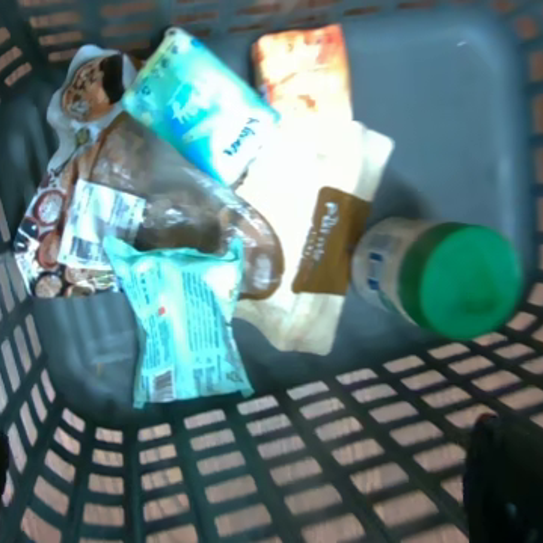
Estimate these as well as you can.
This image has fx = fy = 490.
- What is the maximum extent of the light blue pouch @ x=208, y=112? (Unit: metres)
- That's around 0.075 metres.
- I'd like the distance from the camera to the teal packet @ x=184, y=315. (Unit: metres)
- About 0.279 metres.
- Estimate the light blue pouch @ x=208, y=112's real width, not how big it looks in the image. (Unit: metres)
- It measures about 0.049 metres.
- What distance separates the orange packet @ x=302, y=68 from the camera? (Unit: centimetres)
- It's 29.1 centimetres away.
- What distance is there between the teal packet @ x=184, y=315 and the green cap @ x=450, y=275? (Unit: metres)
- Roughly 0.149 metres.
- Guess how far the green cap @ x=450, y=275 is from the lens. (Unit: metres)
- The depth is 0.270 metres.
